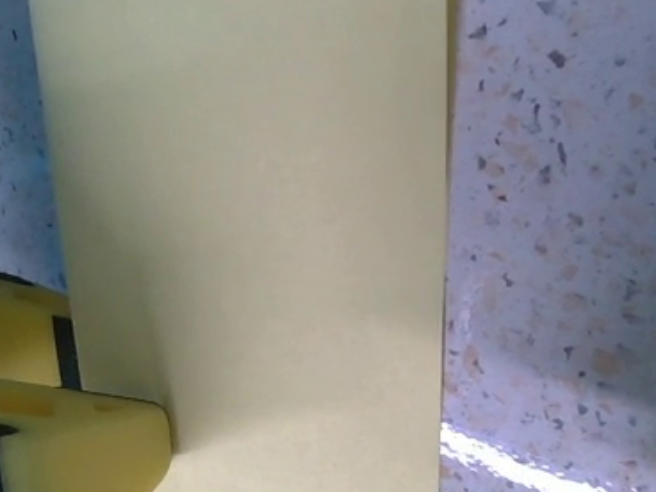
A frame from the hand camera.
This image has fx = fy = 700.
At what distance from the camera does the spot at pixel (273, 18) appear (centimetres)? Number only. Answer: 13.4
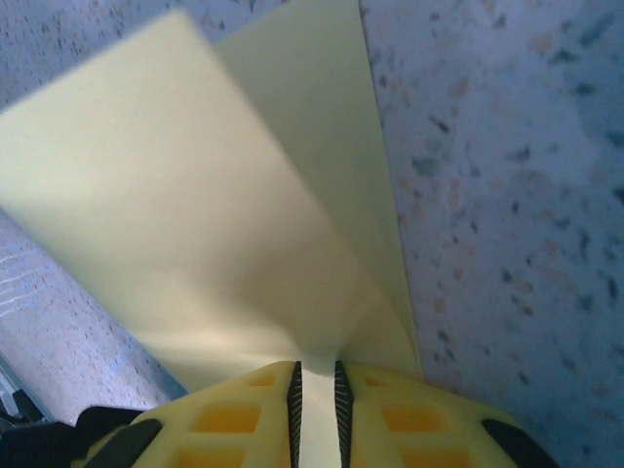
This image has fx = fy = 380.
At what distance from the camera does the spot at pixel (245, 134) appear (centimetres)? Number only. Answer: 8.0
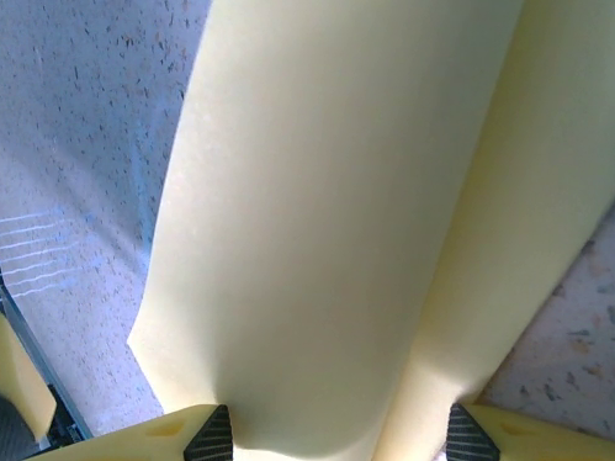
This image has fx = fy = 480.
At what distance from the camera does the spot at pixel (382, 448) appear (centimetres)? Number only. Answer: 10.9
